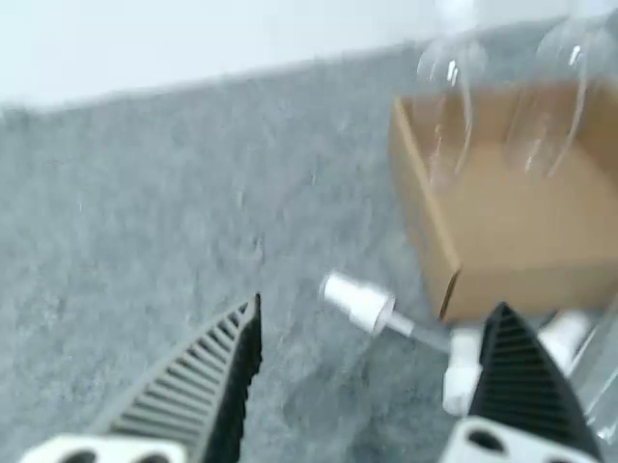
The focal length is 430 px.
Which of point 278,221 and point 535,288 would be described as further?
point 278,221

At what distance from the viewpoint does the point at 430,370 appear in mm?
238

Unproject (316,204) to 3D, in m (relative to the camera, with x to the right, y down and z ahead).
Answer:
(0.006, -0.024, 0.349)

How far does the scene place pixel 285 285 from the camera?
0.953 feet

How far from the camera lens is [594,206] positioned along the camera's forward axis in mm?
330

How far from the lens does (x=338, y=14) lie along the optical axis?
51.3 cm

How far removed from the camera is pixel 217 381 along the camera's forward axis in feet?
0.296

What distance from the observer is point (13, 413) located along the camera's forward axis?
250 mm

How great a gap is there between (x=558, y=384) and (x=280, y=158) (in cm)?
33.5

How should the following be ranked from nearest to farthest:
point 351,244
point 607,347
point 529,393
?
point 529,393, point 607,347, point 351,244

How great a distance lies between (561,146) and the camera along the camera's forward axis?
0.368 metres

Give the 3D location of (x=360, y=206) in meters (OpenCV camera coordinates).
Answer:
(0.040, -0.022, 0.337)

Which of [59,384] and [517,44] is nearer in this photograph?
[59,384]

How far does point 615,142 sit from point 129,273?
0.377 metres

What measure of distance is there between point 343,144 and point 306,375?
230 millimetres

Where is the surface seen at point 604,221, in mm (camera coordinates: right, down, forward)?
(218, -10, 320)

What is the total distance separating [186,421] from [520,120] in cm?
37.0

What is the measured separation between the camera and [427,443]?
21.4cm

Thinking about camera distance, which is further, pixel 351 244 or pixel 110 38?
pixel 110 38

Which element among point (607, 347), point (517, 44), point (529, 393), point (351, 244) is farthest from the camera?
point (517, 44)

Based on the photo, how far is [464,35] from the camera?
0.527m

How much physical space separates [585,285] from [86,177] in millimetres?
397

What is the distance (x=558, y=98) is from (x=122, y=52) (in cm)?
46.6
